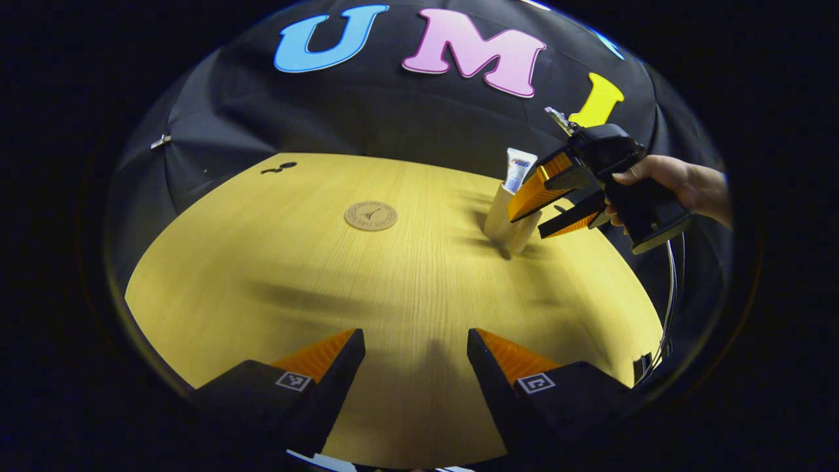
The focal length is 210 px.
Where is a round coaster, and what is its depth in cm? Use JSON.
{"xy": [371, 217], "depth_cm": 34.1}
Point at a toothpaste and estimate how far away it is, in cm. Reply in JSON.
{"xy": [520, 159], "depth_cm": 28.0}
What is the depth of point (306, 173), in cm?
45.1
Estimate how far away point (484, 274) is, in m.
0.272
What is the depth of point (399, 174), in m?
0.515
